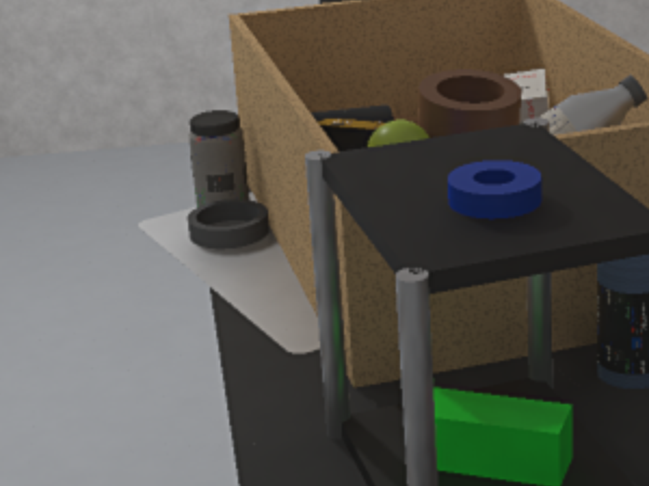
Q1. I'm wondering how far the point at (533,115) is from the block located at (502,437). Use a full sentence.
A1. The actual distance between the block located at (502,437) and the point at (533,115) is close to 1.9 ft.

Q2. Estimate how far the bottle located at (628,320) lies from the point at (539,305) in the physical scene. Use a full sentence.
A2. The distance of the point at (539,305) from the bottle located at (628,320) is about 0.3 ft.

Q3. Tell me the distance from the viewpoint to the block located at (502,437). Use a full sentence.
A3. From the lens, the block located at (502,437) is about 3.8 ft away.

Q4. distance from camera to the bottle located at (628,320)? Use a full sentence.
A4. The photo places the bottle located at (628,320) at a depth of 4.2 ft.

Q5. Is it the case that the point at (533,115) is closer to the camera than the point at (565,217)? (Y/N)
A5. N

